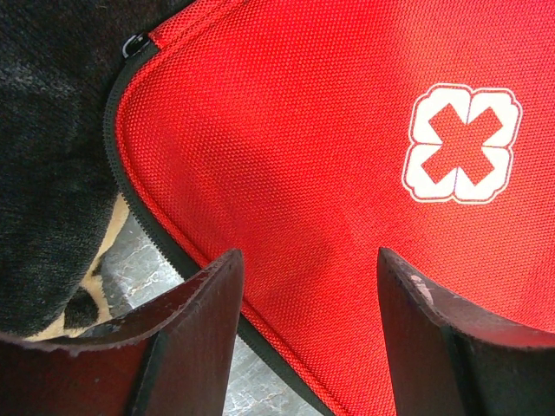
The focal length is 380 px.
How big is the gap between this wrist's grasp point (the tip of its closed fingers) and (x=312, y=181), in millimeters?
33

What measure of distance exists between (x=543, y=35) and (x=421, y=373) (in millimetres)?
167

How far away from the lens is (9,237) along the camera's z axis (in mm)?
143

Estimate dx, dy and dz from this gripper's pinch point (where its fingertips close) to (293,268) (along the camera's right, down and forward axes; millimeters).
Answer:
(-5, 7, 16)

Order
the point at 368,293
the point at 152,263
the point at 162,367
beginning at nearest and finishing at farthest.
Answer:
the point at 162,367 < the point at 368,293 < the point at 152,263

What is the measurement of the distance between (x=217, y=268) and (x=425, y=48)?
0.13 meters

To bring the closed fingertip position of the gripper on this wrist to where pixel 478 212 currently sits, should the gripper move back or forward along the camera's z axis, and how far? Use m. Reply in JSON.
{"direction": "forward", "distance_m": 0.020}

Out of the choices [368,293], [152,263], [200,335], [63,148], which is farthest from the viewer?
[152,263]

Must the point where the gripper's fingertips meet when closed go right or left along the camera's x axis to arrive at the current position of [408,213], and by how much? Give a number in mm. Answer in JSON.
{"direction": "right", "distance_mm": 47}

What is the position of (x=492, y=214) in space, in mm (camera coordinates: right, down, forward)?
(103, 3, 169)

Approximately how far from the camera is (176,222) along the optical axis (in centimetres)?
15.9

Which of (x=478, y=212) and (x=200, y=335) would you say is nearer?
(x=200, y=335)

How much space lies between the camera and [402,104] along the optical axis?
159mm

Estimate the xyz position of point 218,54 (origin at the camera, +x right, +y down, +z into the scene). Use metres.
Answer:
(-0.023, -0.062, 0.152)

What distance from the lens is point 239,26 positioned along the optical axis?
15.2 cm

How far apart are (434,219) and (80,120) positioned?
0.15 metres

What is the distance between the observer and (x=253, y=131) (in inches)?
6.18

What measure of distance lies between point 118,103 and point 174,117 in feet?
0.07

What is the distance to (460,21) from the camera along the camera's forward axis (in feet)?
0.51

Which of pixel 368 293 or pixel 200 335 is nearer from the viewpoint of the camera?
pixel 200 335

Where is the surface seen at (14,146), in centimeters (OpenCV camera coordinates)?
(-8.4, -2.0, 12.9)

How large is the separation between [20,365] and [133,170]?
119mm

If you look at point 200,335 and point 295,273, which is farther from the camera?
point 295,273

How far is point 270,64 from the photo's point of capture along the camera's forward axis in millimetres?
155

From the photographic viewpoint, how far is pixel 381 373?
17.0 cm

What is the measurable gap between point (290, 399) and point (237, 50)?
236mm

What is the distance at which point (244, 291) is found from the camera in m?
0.17
